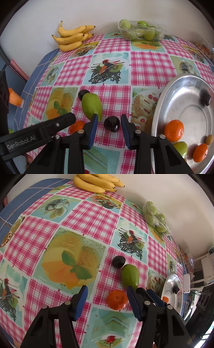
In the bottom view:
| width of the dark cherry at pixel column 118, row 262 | 0.024 m |
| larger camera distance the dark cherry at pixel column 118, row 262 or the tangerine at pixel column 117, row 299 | the dark cherry |
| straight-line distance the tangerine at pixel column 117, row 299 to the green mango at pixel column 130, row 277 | 0.046 m |
